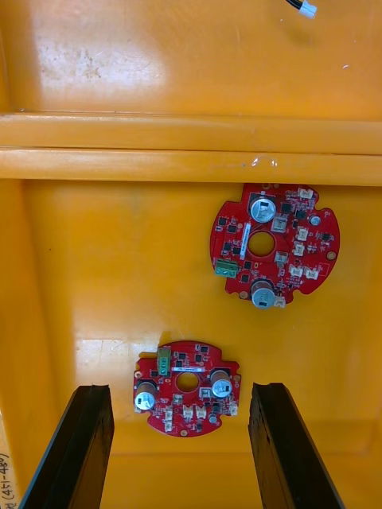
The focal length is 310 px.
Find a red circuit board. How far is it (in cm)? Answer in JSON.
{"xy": [203, 361], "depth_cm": 26.6}
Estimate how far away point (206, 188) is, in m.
0.223
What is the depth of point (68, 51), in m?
0.196
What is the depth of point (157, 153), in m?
0.153
